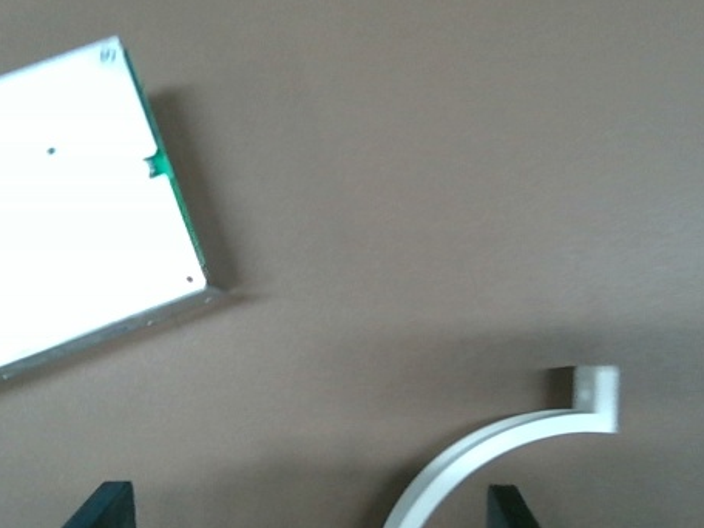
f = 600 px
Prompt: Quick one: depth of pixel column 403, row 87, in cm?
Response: 26.1 centimetres or so.

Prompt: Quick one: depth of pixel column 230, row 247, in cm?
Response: 25.3 centimetres or so.

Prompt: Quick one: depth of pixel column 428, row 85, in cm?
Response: 26.2 centimetres or so.

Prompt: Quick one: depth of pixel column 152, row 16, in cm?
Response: 26.3 centimetres or so.

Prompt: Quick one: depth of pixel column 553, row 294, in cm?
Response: 25.3 centimetres or so.

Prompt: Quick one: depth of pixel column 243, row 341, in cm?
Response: 24.9 centimetres or so.

